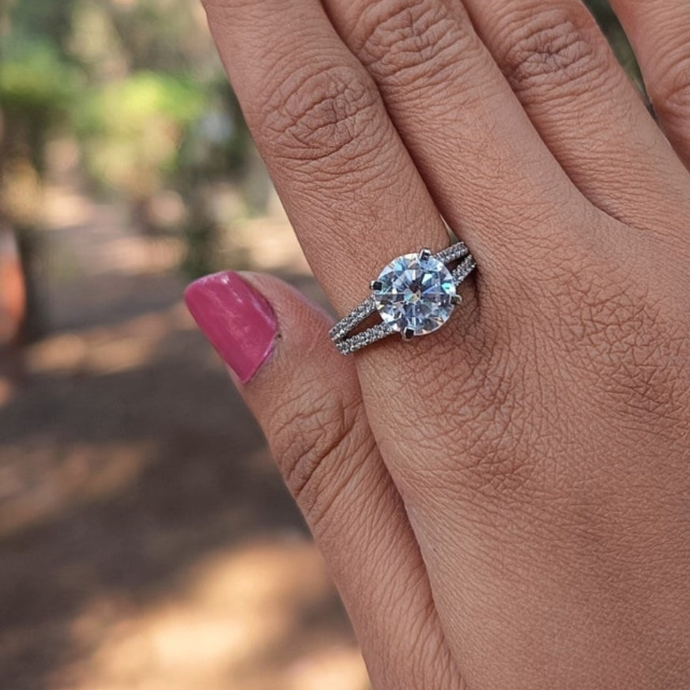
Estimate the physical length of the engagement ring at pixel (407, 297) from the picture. 18 millimeters
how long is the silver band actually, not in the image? 19 millimeters
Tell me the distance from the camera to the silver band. 134 millimeters
